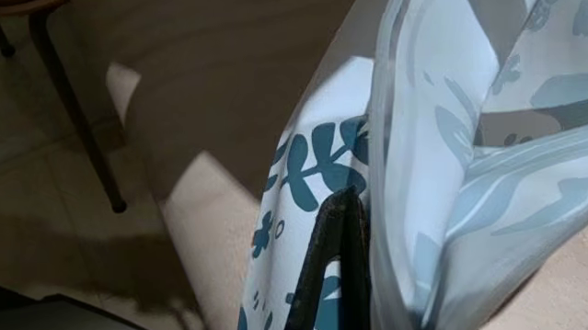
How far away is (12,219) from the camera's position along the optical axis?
3.479 feet

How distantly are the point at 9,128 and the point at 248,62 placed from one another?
1.03 m

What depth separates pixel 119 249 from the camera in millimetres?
1028

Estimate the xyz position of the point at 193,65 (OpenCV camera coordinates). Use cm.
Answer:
(-4.0, -3.9, 24.7)

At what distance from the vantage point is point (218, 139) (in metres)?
0.23

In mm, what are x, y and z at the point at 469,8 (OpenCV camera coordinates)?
(36, -31, 121)

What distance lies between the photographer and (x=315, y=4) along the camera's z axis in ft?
0.85

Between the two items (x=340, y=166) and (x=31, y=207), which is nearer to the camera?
(x=340, y=166)

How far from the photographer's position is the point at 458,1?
12.0cm

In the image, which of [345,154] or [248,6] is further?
[248,6]

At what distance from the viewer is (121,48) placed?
0.26 metres

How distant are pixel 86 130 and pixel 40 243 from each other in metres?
0.22

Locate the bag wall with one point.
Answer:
[551,144]

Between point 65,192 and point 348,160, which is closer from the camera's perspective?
point 348,160

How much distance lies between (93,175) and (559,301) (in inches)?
39.52

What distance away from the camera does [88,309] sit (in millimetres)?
734

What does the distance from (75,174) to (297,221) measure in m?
1.05

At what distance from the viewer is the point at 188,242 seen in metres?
0.23
